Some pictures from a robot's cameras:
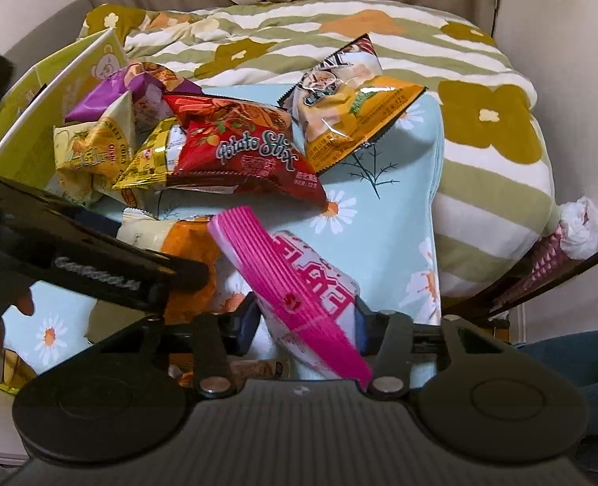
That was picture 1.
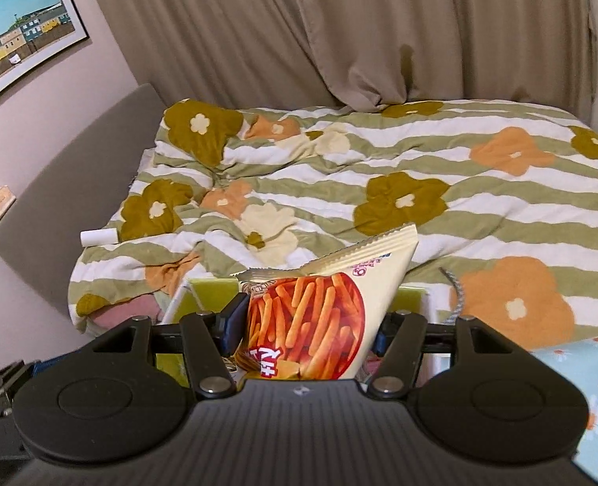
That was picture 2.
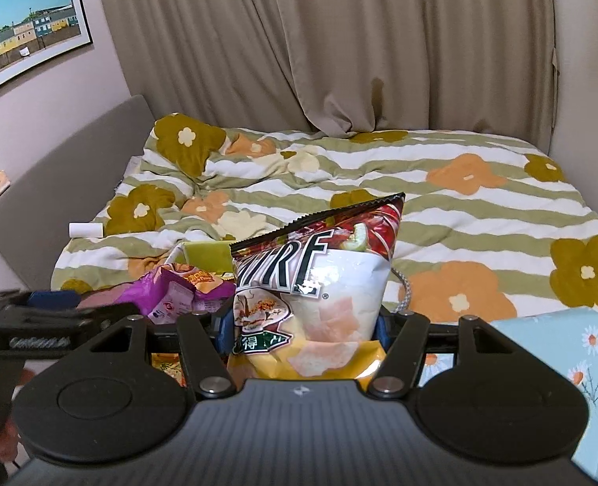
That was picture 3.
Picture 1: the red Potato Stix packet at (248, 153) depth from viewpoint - 18 cm.
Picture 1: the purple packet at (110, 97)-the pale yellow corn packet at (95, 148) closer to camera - The pale yellow corn packet.
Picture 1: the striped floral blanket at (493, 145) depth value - 45 cm.
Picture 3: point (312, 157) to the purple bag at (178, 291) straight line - 89 cm.
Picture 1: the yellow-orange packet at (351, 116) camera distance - 21 cm.
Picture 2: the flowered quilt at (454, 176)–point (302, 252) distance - 45 cm.
